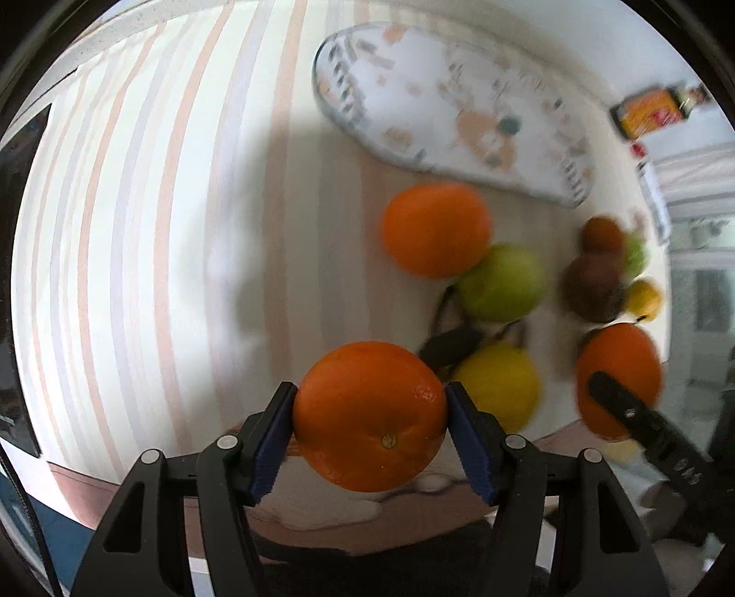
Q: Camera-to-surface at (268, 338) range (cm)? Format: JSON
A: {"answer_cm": 15.5}
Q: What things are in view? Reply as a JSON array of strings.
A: ["orange fruit held in gripper", "another orange fruit", "green fruit", "yellow fruit", "patterned plate", "striped surface", "black gripper"]
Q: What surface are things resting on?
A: A pale striped tabletop or cloth
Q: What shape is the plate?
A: The plate looks oval.
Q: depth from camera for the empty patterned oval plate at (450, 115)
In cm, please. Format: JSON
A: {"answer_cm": 16.8}
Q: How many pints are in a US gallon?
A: Eight pints
